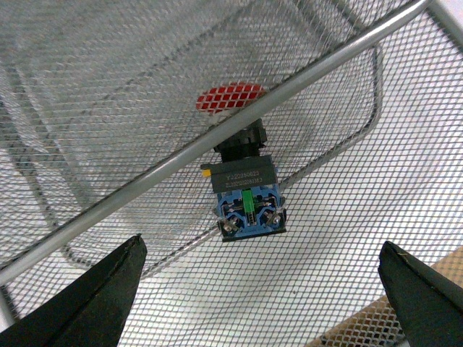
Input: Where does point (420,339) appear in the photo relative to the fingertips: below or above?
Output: Below
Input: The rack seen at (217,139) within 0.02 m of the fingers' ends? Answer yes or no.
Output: No
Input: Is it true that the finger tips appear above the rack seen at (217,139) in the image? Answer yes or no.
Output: No
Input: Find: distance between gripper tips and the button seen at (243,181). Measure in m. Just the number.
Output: 0.05
